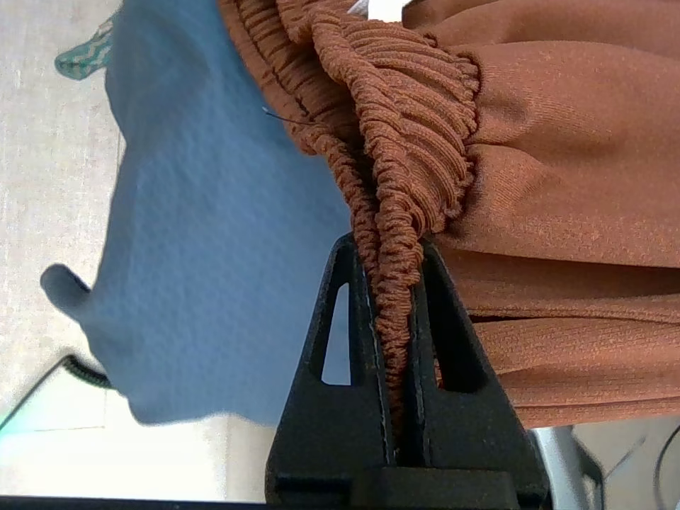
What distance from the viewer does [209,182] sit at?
0.805 feet

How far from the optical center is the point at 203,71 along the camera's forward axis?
240 mm

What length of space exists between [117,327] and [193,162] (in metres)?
0.109

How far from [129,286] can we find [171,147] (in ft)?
0.271

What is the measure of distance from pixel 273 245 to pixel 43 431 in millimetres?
723

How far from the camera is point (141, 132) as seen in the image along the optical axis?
0.896 feet

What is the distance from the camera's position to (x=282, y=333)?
26.2 cm

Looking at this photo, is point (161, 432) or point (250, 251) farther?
point (161, 432)

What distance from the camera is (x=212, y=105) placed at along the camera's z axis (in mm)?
239

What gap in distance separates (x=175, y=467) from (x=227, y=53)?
0.779 metres

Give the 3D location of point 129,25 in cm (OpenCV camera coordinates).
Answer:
(-12.8, -14.0, 28.1)

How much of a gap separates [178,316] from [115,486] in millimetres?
687

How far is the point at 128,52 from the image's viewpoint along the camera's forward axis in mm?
288

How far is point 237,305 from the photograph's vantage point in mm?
258

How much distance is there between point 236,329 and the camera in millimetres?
263

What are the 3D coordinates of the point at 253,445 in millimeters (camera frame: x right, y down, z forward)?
(-163, 356, 853)

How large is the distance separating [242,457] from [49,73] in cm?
74.0

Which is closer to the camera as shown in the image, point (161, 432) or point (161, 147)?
point (161, 147)

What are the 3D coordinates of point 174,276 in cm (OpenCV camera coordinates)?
(-9.3, 1.2, 25.7)

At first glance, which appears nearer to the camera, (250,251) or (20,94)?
(250,251)

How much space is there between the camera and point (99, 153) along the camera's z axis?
77.5cm
